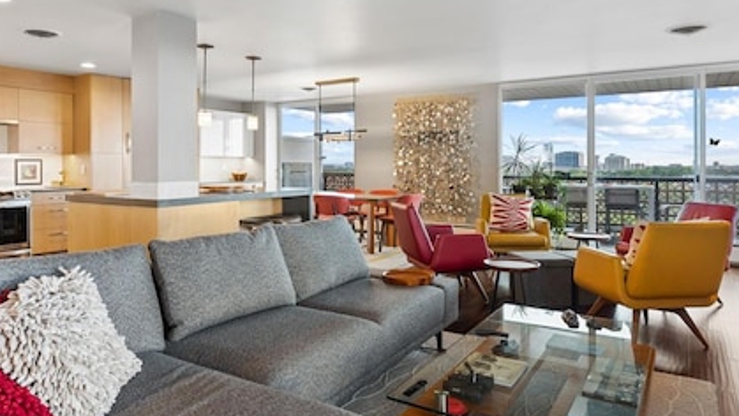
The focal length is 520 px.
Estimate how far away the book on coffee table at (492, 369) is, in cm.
229.4
